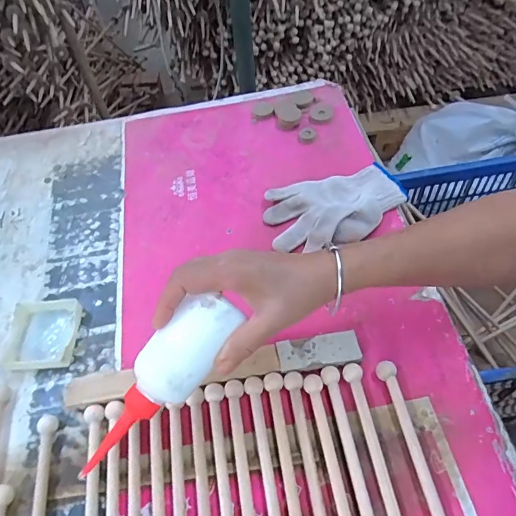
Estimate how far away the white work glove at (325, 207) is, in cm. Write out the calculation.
Edge pixels: (264, 223), (401, 188)
Physical span ≈ 17.8 cm
Apparent span = √((401 - 264)² + (223 - 188)²) = 141 px
Focal length ≈ 430 px
Distance from the camera = focal length × physical span / apparent span = 430 × 17.8 / 141 = 54.3 cm
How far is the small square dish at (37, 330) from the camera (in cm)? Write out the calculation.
Edge pixels: (2, 365), (78, 302)
Physical span ≈ 11.1 cm
Apparent span = √((78 - 2)² + (365 - 302)²) = 99 px
Distance from the camera = focal length × physical span / apparent span = 430 × 11.1 / 99 = 48.2 cm
